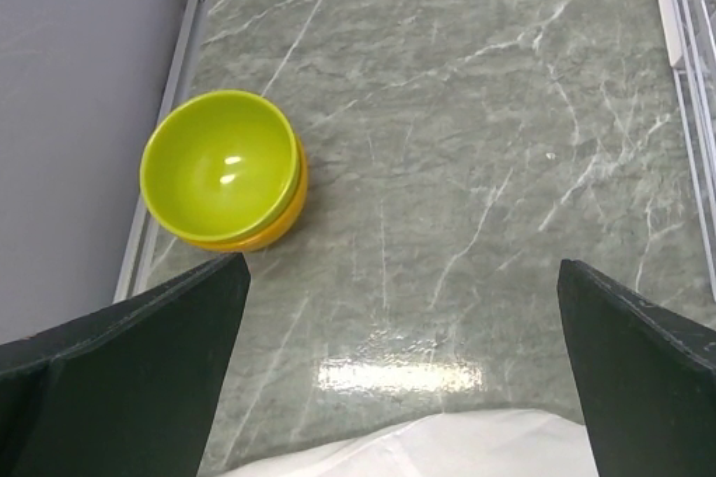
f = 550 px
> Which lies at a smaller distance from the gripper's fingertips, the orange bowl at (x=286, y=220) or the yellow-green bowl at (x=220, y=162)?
orange bowl
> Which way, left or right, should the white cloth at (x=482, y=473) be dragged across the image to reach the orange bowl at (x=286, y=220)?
left
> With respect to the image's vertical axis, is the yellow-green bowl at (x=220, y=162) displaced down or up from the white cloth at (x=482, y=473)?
up
